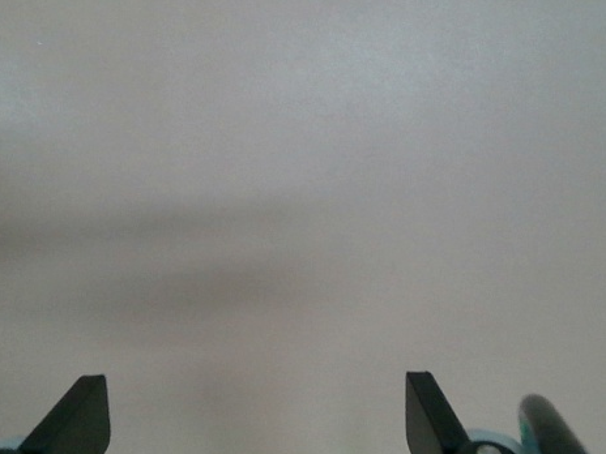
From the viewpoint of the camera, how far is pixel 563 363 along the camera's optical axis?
27.03 inches

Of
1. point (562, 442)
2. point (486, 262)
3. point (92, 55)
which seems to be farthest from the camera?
point (486, 262)

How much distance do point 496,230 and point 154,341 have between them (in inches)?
18.61

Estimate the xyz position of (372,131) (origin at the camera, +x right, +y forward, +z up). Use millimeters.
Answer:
(87, 627, 120)

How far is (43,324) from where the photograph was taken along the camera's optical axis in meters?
0.68

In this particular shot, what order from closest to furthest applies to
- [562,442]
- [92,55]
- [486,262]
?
[562,442]
[92,55]
[486,262]

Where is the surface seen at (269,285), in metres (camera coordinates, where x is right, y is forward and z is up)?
(-0.044, 0.667, -0.075)

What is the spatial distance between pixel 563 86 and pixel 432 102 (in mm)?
160

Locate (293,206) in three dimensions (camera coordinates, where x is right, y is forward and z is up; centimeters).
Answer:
(-1.3, 64.6, 2.7)

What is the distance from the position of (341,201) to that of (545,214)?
0.26 meters

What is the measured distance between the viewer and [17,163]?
25.10 inches

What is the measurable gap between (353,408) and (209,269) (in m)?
0.27

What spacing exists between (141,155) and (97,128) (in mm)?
66

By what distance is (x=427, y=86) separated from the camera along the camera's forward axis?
0.62 meters

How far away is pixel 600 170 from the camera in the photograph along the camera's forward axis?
2.082 feet

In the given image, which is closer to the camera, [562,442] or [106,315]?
[562,442]

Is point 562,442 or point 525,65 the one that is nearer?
point 562,442

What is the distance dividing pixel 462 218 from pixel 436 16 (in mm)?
252

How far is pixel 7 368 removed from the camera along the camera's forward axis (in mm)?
694

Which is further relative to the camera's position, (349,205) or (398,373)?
(398,373)

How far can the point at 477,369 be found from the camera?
689 mm

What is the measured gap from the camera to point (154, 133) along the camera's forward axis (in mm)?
629

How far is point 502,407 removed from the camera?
70.0cm
